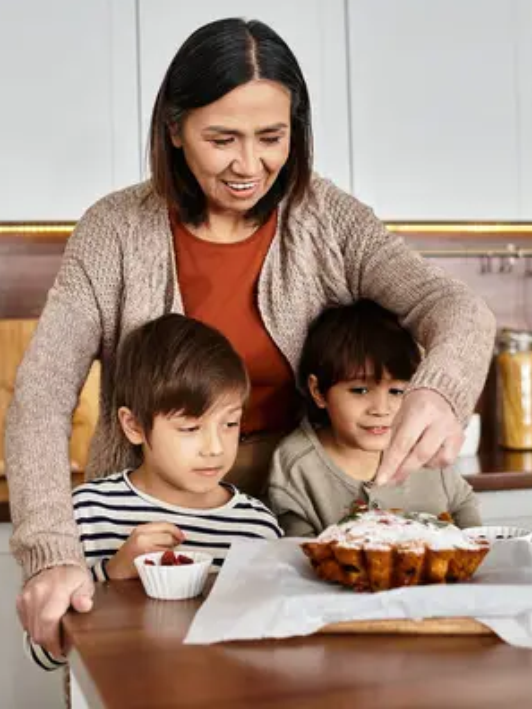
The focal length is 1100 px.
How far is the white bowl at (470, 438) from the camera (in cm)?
250.2
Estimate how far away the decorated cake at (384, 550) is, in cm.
94.1
